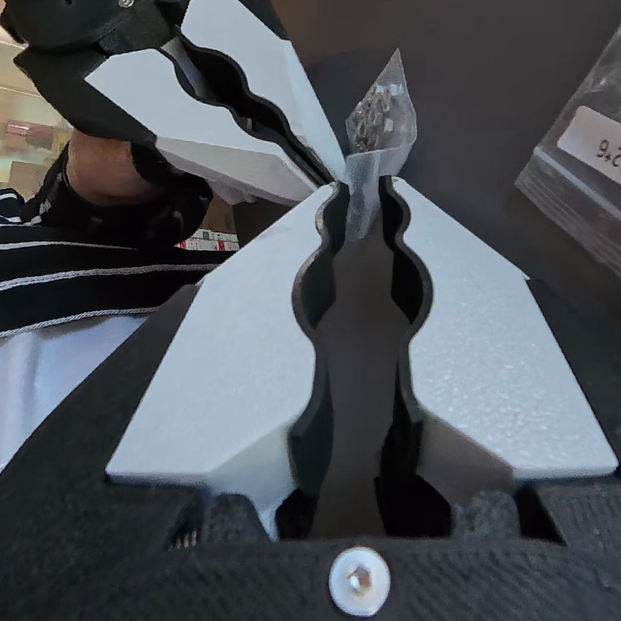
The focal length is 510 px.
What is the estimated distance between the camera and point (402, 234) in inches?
4.13

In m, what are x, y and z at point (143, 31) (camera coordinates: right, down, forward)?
(-0.063, -0.109, 0.188)

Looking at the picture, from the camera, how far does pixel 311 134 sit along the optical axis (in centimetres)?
15.9

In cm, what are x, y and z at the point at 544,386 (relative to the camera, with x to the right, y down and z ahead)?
(3.5, 1.0, 7.4)

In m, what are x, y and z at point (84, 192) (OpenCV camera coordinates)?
(-0.129, -0.072, 0.304)

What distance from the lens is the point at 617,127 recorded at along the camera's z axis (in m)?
0.093

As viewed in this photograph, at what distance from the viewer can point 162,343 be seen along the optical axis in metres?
0.088

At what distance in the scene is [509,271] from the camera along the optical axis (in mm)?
94

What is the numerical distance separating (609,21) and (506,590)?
4.24 inches

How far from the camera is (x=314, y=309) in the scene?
0.354 ft

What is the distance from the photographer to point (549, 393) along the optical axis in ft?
0.241

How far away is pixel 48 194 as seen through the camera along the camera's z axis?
1.154ft

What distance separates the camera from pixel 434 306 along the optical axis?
0.088m
